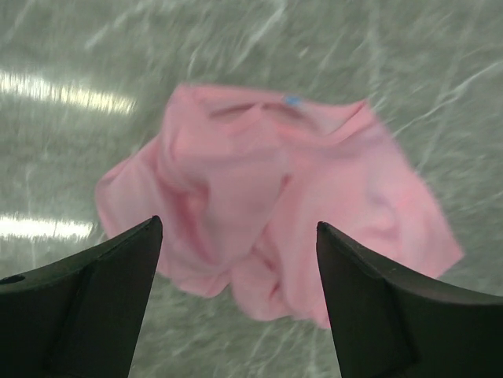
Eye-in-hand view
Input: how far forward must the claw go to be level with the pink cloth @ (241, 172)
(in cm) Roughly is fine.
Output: Estimated 8 cm.
